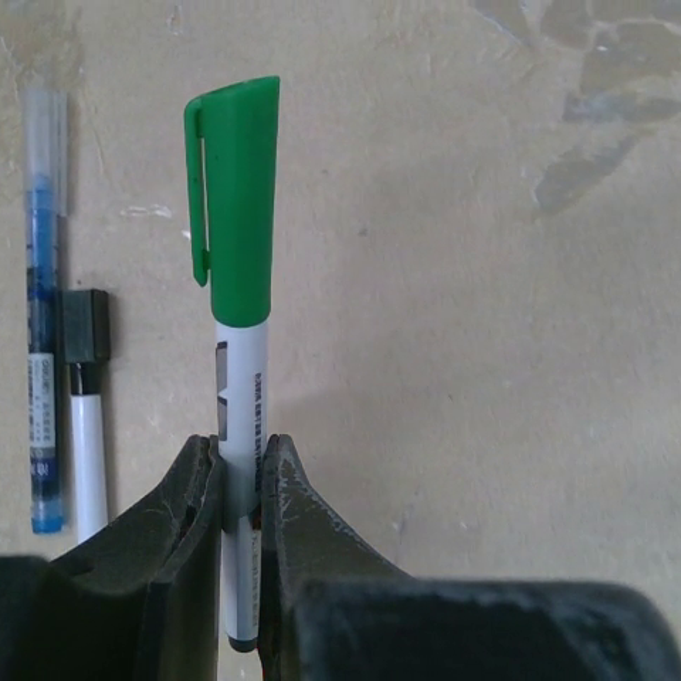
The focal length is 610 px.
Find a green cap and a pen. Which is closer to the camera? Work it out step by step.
Green cap: pixel (231, 117), depth ≈ 9.3 cm
Pen: pixel (43, 102), depth ≈ 20.0 cm
Compare the depths: 9.3 < 20.0
Answer: green cap
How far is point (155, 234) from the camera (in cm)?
19.9
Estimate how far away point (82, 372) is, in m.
0.192
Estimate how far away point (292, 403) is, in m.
0.191
